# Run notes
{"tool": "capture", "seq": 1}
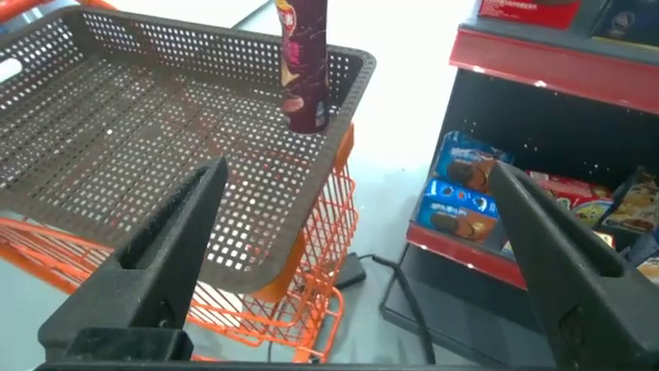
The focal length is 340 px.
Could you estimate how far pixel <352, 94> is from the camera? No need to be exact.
~0.44 meters
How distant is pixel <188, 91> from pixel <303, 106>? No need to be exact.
~0.21 meters
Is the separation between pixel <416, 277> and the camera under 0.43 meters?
No
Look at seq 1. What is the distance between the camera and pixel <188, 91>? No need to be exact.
~0.53 meters
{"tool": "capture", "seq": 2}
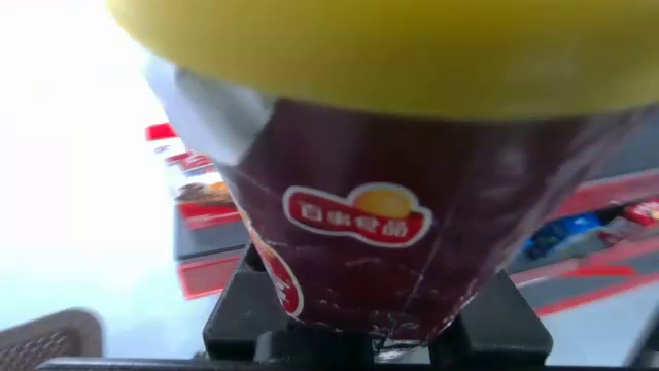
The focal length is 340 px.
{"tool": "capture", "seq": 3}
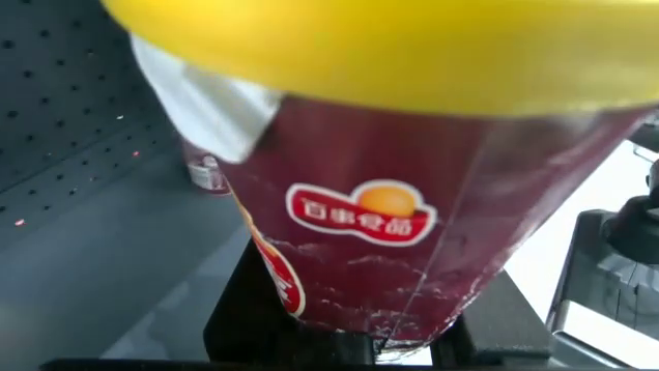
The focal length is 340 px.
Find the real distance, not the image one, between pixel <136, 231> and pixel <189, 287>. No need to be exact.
~0.09 meters
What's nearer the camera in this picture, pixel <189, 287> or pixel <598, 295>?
Pixel <189, 287>
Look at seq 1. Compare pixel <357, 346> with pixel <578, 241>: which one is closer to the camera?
Pixel <578, 241>
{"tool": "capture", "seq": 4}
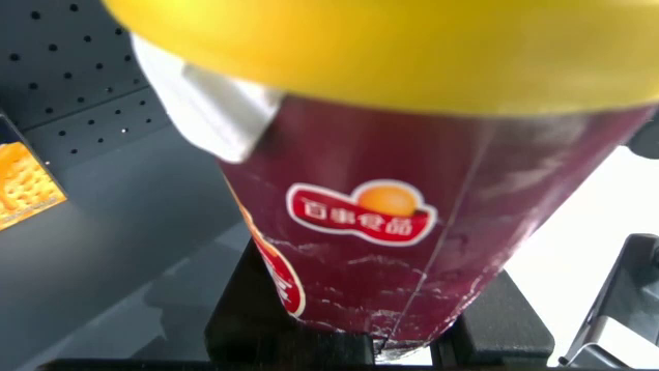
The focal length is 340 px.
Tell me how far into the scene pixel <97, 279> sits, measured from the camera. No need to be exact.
~0.29 meters
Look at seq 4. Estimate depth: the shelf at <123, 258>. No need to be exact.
~0.30 meters
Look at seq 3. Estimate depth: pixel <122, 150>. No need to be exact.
~0.39 meters
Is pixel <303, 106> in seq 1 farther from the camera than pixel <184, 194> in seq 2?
Yes
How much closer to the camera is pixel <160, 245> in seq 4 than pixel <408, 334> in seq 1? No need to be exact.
0.69 meters
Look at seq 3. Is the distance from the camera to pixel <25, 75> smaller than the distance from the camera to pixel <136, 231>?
Yes
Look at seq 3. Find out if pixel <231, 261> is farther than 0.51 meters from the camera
No
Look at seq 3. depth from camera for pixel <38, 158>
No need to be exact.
~0.32 meters
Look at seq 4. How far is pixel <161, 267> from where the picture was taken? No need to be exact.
~0.30 meters
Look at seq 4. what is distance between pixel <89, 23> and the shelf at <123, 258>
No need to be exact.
~0.20 meters
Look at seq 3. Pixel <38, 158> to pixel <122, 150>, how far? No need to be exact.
~0.08 meters
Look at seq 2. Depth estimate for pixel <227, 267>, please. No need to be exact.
~0.37 meters
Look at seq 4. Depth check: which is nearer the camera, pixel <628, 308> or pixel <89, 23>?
Pixel <89, 23>
